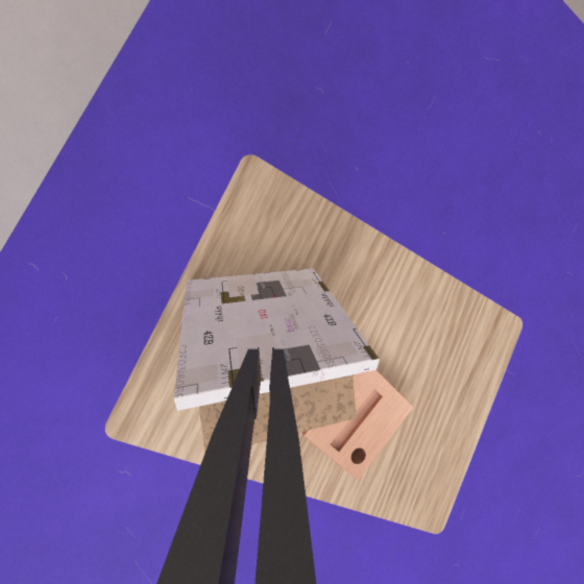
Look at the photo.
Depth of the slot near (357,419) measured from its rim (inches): 0.2 inches
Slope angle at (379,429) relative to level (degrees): 0 deg
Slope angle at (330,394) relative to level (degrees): 0 deg
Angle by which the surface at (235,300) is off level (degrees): 60 deg
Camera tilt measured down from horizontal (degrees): 75 deg
